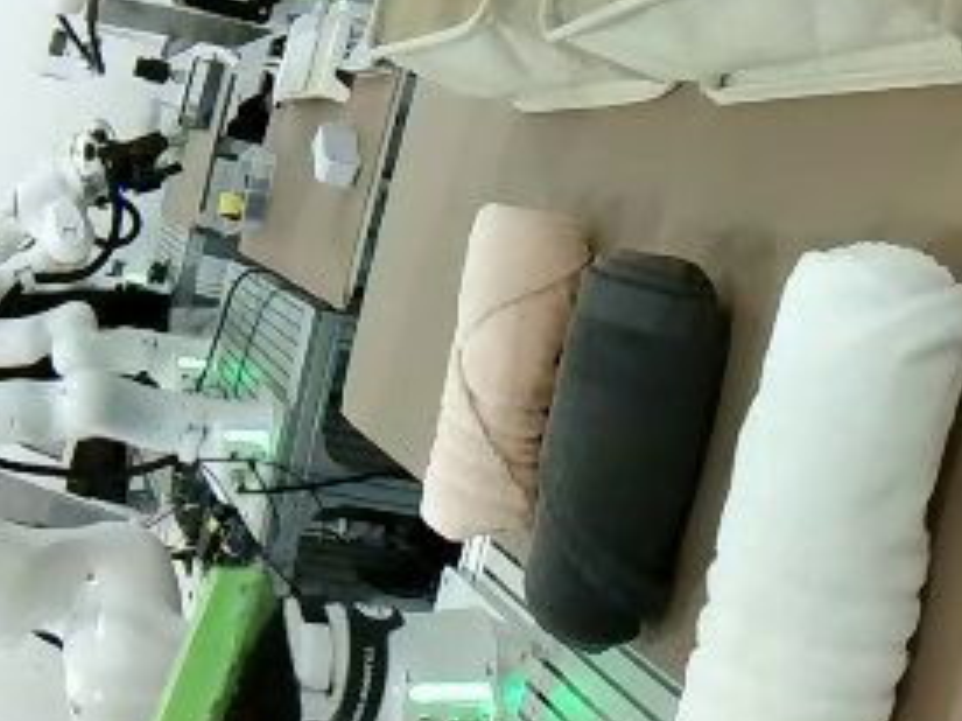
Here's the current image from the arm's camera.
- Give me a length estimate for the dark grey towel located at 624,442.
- Along its longest axis, the dark grey towel located at 624,442 measures 211 mm.
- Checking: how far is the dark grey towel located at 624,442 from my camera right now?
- The dark grey towel located at 624,442 lies at roughly 633 mm from the camera.
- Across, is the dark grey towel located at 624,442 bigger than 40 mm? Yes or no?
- Yes
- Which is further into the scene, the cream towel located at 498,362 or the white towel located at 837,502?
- When the cream towel located at 498,362 and the white towel located at 837,502 are compared by camera distance, the farther is the cream towel.
